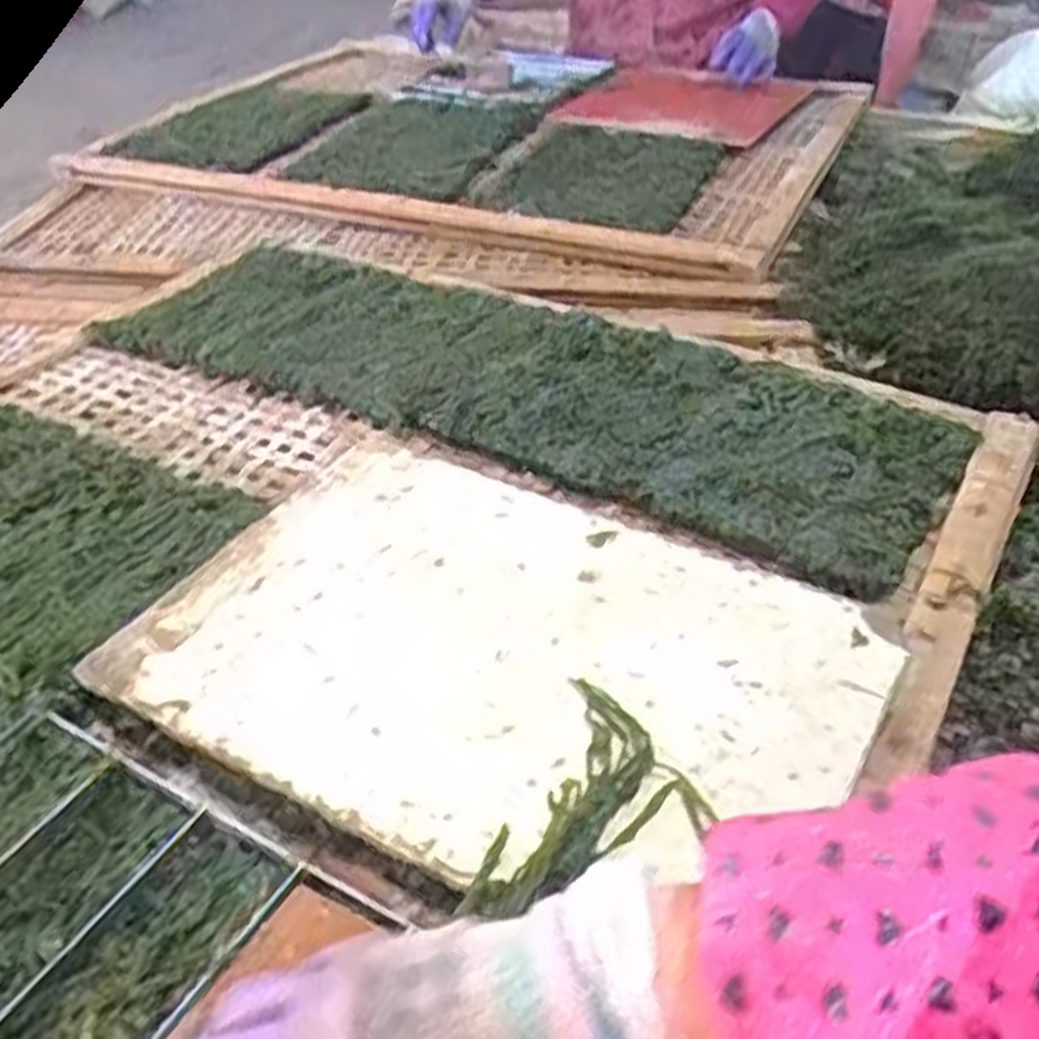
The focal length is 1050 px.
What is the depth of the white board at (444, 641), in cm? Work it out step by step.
Edges: (189, 582), (842, 800)
Actual size: about 38.5 cm
Size in pixels = sqrt((842 - 189)^2 + (800 - 582)^2) = 688 px
Distance = focal length * actual size / size in pixels = 1050 * 38.5 / 688 = 58.8 cm
